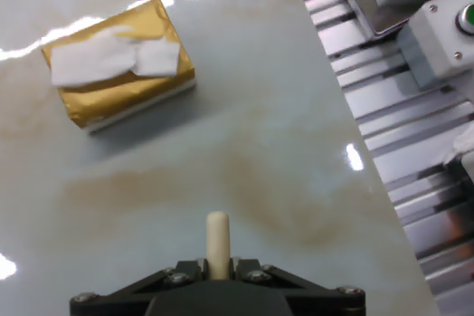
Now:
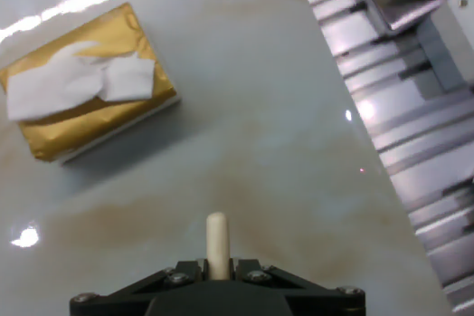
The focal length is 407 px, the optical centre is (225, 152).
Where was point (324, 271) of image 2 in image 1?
[314, 237]
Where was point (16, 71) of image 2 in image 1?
[60, 45]
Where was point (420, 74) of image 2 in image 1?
[399, 74]
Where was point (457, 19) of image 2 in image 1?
[429, 21]
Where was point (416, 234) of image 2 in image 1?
[395, 210]
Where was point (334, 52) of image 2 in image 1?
[328, 53]
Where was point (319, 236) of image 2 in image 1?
[311, 207]
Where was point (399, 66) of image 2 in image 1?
[382, 67]
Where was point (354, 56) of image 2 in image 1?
[344, 57]
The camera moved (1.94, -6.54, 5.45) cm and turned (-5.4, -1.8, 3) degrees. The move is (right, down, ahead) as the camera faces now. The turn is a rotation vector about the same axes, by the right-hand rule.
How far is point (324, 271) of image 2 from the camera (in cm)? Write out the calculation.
Same point in image 1: (314, 237)
Lens distortion: small
Without the rotation = (314, 237) rotated by (5.4, 1.8, -3) degrees = (329, 193)
Disparity in y = 193 - 271 = -78 px
Pixels from centre = 193 - 152 = 41 px
Depth = (focal length × move down - pixels from centre × move ahead) / disparity = (407 × (-6.54) - 41 × 5.45) / (-78) = (-2661.78 - 223.45) / (-78) = -2885.23 / (-78) = 37.0 cm
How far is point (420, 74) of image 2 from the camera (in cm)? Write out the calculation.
Same point in image 1: (399, 74)
Lens distortion: small
Without the rotation = (399, 74) rotated by (5.4, 1.8, -3) degrees = (413, 22)
Disparity in y = 22 - 74 = -52 px
Pixels from centre = 22 - 152 = -130 px
Depth = (focal length × move down - pixels from centre × move ahead) / disparity = (407 × (-6.54) - (-130) × 5.45) / (-52) = (-2661.78 - (-708.5)) / (-52) = -1953.28 / (-52) = 37.6 cm
